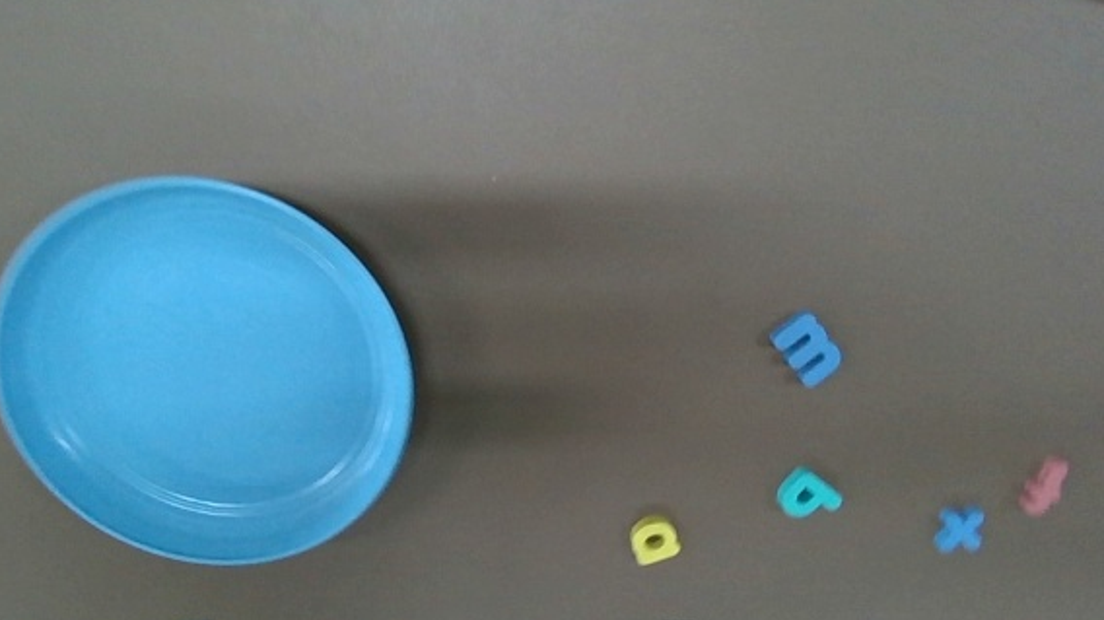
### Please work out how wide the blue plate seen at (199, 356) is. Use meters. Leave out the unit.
0.200

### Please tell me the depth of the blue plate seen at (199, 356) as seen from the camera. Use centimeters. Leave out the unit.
37.4

